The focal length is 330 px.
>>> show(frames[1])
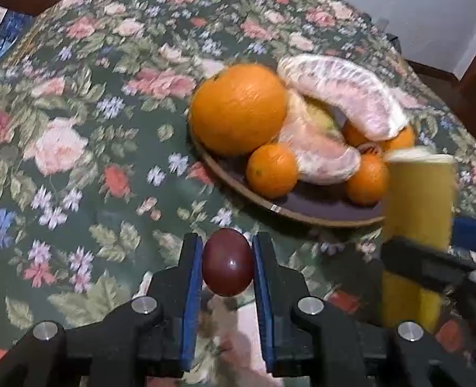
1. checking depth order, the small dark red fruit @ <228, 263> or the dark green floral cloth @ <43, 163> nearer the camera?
small dark red fruit
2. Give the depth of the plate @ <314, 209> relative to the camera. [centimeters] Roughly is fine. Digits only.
22
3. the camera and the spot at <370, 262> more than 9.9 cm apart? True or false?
true
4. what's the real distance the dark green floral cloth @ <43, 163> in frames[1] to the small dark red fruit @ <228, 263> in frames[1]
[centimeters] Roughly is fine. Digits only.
14
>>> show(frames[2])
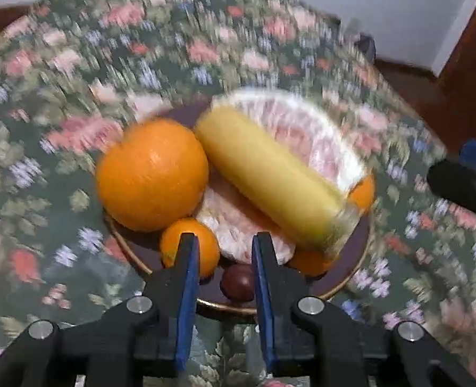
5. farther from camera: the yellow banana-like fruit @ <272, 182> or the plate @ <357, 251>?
plate
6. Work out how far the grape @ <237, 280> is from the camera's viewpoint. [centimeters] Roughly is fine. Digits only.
17
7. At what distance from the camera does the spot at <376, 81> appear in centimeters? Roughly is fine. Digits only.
49
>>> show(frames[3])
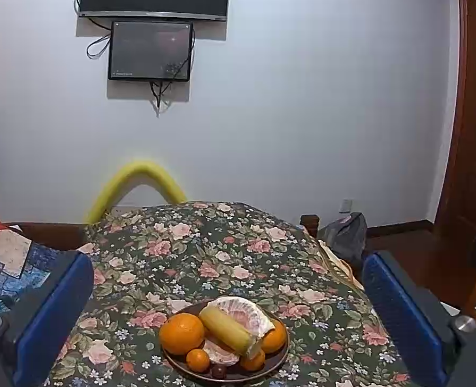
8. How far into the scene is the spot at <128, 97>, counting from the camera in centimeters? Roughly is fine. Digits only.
151
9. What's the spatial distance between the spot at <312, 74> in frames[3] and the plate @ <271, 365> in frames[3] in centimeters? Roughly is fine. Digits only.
161
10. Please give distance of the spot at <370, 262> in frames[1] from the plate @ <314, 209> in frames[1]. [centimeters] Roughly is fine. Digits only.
6
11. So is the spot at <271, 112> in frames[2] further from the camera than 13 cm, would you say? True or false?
true
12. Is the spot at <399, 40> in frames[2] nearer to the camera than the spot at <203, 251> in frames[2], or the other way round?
spot at <203, 251> in frames[2]
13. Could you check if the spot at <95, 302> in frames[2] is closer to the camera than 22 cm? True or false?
true
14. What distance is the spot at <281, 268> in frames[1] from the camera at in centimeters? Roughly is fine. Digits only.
10
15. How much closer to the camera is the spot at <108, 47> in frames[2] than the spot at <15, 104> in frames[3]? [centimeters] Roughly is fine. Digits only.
101
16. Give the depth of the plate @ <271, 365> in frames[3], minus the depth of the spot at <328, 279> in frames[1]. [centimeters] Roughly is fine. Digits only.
22
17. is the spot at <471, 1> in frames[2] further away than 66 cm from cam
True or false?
true
